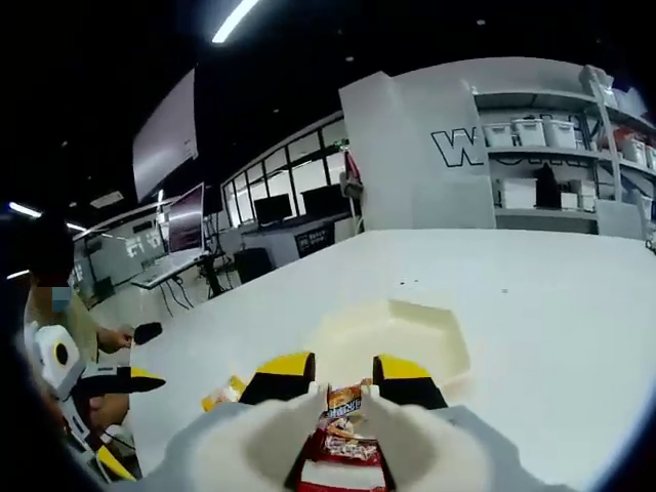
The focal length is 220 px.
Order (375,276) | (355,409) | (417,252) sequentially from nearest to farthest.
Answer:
1. (355,409)
2. (375,276)
3. (417,252)

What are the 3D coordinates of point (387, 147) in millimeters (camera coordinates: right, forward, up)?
(568, 2342, 1337)

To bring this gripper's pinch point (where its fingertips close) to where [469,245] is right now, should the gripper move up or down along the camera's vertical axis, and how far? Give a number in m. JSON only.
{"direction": "up", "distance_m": 0.095}

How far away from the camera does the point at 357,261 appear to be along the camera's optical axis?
27.40 inches

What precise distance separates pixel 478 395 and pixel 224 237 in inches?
193.39

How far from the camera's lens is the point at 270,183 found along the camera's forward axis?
15.255 feet

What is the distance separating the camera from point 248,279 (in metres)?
2.53

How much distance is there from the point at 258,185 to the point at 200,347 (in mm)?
5226

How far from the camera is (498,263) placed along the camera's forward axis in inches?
17.99

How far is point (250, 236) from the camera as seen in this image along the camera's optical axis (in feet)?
8.72

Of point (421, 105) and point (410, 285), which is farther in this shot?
point (421, 105)

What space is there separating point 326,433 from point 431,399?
0.16 m

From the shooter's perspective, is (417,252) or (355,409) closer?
(355,409)

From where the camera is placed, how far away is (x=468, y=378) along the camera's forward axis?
0.19 meters

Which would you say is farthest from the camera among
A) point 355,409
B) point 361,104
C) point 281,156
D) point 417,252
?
point 281,156

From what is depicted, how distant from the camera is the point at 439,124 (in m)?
2.02

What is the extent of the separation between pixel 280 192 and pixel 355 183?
255.1cm

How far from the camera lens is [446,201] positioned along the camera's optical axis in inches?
40.50

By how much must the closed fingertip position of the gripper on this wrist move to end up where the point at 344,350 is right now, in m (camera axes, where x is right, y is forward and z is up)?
(-0.006, 0.161, -0.077)

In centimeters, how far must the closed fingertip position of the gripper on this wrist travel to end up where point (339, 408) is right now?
4.3

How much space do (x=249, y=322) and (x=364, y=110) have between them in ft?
9.22

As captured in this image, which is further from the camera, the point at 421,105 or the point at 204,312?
the point at 421,105

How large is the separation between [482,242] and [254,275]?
2461 millimetres

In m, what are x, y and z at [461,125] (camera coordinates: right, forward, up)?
(1.394, 1.872, 1.523)

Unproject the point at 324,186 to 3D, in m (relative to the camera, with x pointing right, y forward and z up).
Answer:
(-0.306, 3.829, 1.311)

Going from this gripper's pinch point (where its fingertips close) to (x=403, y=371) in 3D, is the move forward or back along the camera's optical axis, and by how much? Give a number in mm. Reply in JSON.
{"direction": "back", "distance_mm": 44}

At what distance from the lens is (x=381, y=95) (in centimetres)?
211.2
